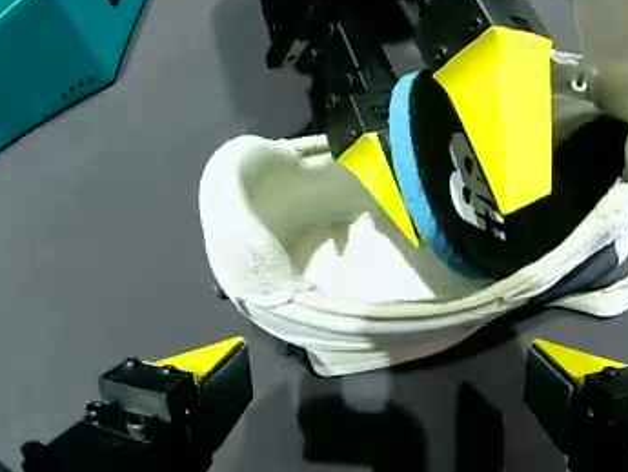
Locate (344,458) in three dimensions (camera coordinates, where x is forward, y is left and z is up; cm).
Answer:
(17.1, -0.9, -11.2)

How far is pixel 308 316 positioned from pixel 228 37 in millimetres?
300

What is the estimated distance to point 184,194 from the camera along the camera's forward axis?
10.04 inches

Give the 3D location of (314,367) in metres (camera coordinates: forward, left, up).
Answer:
(0.189, 0.002, -0.066)

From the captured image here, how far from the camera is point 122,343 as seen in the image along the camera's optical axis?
22.5cm

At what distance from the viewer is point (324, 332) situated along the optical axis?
0.120 m

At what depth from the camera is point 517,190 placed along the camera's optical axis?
0.076m

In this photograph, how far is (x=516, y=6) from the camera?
0.069 m

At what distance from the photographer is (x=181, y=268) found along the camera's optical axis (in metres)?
0.233

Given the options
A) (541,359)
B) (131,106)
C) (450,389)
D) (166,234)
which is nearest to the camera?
(541,359)

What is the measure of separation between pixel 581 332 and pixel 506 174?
144 millimetres

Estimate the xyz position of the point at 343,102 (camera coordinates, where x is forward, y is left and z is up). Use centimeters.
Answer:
(11.8, -0.8, 4.2)

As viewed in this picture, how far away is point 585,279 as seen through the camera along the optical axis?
11.5 cm

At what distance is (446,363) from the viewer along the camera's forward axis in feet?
0.578

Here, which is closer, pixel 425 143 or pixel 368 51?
pixel 425 143

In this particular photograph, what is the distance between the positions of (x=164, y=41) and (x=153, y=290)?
0.858 feet

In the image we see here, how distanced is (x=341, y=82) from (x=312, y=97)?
5.93 inches

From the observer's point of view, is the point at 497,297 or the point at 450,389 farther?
the point at 450,389

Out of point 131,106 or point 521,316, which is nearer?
point 521,316

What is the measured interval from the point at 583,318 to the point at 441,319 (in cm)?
11.8

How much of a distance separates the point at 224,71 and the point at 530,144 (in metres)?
0.280

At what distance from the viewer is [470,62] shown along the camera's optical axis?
0.073 meters

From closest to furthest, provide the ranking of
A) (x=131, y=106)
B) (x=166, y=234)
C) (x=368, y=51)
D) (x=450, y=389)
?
(x=368, y=51)
(x=450, y=389)
(x=166, y=234)
(x=131, y=106)
